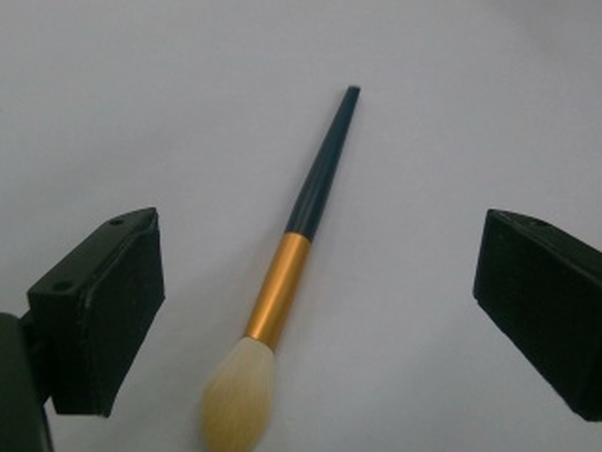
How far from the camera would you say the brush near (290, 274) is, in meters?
0.158 meters.
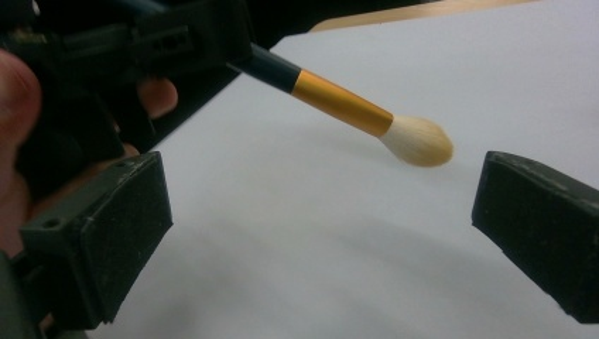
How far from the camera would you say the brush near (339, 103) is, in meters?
0.131 meters.
